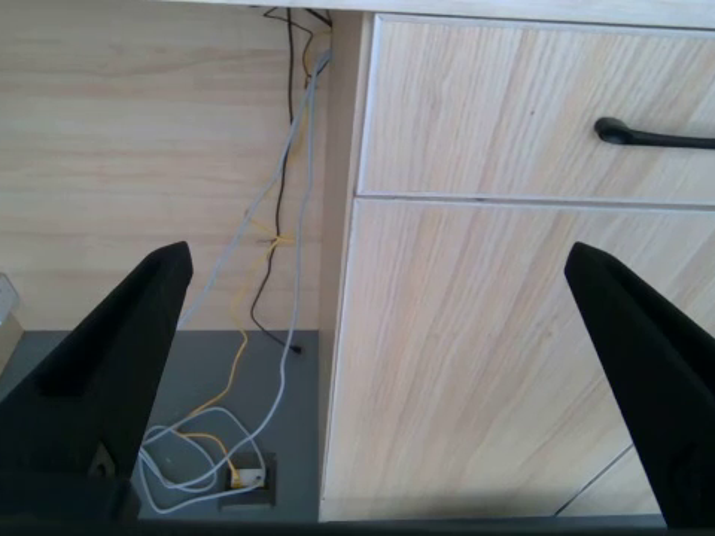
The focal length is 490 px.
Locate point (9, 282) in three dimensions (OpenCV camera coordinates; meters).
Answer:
(-0.749, 0.031, 1.084)

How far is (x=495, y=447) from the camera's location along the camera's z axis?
0.67m

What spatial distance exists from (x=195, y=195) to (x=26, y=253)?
40.9 centimetres

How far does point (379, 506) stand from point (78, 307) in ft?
2.68

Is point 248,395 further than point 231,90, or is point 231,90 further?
point 248,395

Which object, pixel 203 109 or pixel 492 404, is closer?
pixel 492 404

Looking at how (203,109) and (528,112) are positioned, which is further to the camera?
(203,109)

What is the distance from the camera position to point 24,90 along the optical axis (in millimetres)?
802

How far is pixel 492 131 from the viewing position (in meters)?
0.34

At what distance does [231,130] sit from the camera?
0.85 m

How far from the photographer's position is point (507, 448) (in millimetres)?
674

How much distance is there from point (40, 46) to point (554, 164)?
0.77m

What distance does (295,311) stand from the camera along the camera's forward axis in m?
1.18

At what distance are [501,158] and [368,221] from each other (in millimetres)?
105

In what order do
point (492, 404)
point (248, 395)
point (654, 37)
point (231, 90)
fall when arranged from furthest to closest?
point (248, 395), point (231, 90), point (492, 404), point (654, 37)

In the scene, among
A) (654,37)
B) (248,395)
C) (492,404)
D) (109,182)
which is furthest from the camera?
(248,395)

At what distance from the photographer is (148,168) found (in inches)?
35.68

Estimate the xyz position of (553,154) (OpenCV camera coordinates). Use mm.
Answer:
(135, -77, 355)

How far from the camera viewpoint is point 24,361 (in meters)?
1.15

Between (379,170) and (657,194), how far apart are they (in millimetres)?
209

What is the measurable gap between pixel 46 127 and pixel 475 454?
85.1 cm

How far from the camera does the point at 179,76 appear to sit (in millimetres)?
792

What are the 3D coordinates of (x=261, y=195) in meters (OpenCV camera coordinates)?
(-0.178, -0.131, 0.949)
